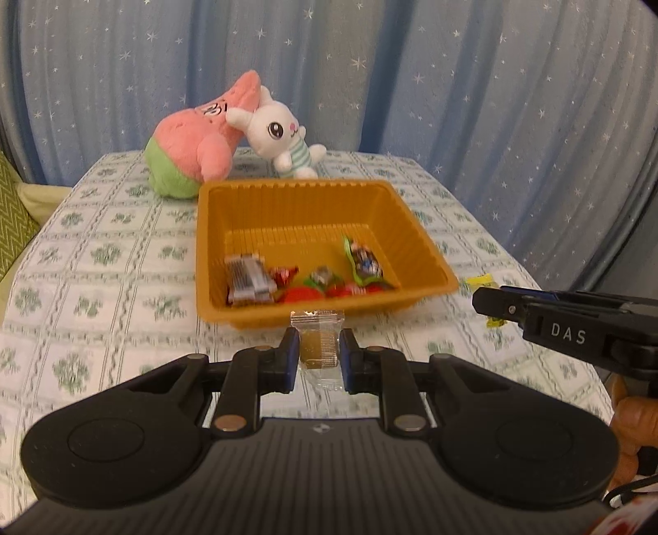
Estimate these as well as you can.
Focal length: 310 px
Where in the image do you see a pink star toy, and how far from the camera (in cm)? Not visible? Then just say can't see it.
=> (198, 144), 39.9 centimeters
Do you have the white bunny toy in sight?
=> yes
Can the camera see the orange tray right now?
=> yes
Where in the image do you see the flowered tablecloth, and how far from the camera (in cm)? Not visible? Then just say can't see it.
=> (103, 255), 33.7 centimeters
